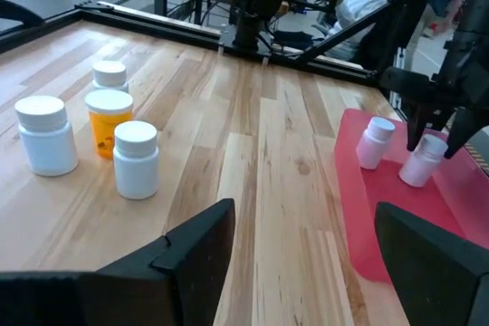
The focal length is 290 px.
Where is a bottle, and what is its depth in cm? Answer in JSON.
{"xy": [46, 132], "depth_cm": 26.6}
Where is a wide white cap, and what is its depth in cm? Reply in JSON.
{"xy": [134, 132], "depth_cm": 26.8}
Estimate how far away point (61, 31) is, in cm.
57.4
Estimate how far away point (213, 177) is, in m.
0.351
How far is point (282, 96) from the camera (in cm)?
58.7
